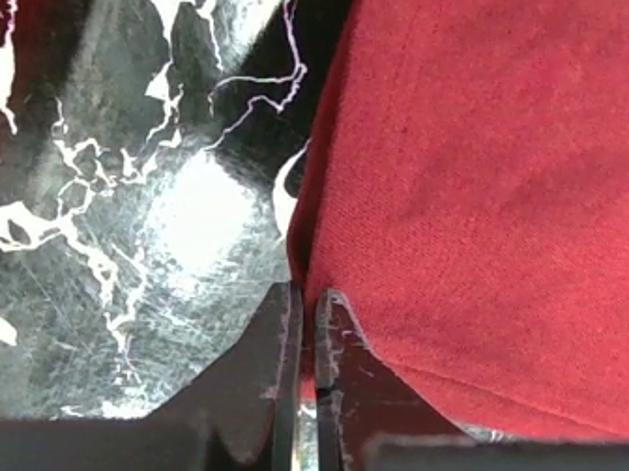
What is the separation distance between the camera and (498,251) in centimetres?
19.0

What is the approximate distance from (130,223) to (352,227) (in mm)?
60

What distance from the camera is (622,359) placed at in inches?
8.29

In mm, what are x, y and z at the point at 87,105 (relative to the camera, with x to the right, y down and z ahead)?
(-54, -31, 174)

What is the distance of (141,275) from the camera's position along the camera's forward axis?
0.199m

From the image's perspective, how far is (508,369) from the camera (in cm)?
20.4

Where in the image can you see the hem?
[322,264]

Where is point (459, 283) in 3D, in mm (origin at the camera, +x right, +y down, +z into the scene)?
(38, 12, 190)

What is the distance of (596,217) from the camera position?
19.5 cm

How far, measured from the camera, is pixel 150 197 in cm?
18.9

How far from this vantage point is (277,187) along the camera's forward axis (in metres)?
0.195

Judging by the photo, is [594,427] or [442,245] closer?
[442,245]

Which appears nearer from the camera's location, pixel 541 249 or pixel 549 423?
pixel 541 249

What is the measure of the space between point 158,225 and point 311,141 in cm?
4.7

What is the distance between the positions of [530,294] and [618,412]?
0.177 feet

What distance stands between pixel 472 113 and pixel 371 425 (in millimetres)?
113

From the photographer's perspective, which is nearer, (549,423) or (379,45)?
(379,45)

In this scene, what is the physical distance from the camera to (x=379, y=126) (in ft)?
0.571
